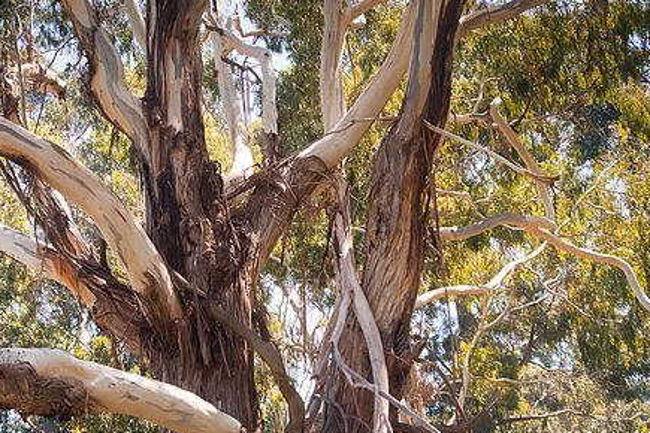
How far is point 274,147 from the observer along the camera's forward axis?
505 cm

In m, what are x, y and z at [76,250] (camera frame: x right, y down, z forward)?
(-1.23, 0.17, 4.13)

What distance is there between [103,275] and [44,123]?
17.0 ft

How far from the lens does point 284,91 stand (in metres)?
9.25

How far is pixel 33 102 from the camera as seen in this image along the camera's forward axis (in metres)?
7.43

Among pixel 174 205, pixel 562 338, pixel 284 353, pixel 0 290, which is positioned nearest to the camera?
pixel 174 205

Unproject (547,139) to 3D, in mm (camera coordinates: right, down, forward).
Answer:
(2029, -699, 8328)

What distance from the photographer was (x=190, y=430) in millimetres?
2966

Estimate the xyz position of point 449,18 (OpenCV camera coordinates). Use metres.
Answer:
(0.54, -0.88, 4.01)

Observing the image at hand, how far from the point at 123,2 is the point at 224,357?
453 cm

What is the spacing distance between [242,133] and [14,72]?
203cm

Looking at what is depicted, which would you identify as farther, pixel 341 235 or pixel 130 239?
pixel 341 235

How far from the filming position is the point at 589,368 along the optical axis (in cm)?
1452

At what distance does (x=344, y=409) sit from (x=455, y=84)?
4.70m

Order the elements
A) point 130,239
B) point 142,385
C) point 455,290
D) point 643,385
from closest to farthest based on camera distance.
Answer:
1. point 142,385
2. point 130,239
3. point 455,290
4. point 643,385

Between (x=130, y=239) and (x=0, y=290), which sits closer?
(x=130, y=239)

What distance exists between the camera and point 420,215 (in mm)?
4110

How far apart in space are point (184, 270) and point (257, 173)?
0.79 m

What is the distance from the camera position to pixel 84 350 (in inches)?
359

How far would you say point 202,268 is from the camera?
4.10 meters

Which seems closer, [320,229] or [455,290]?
[455,290]

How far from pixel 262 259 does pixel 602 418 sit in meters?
12.0

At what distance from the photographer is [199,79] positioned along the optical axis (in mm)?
4709
